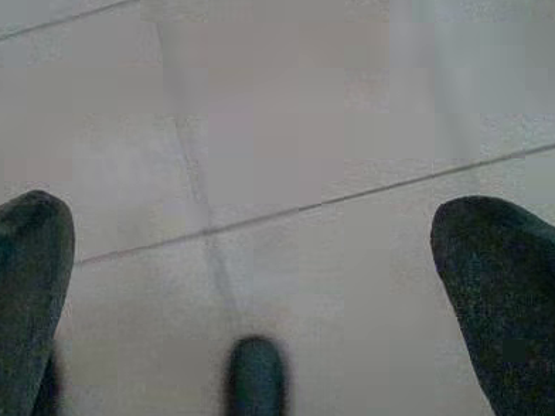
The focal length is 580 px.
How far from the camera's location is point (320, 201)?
0.658m

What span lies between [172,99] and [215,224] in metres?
0.156

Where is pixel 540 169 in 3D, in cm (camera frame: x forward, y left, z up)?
(67.1, -28.9, 4.5)

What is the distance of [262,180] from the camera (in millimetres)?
659

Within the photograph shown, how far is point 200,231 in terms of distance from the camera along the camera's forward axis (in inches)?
25.91

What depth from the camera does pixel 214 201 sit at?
660 mm

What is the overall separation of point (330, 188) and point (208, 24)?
0.793ft

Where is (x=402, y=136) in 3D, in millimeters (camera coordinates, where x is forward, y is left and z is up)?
(665, -140, 82)

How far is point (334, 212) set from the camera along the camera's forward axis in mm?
658

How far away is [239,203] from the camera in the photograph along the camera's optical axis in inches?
25.97

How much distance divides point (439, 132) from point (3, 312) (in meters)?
0.647

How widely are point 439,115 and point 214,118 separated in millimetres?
257

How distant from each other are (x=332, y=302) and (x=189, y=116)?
0.878ft

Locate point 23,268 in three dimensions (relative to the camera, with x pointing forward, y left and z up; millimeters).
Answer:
(75, 35, -8)

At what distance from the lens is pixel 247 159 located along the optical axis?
0.660 meters

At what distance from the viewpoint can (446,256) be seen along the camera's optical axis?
0.104 m

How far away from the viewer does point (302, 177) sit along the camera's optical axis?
25.94 inches

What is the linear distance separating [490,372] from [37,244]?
70 millimetres
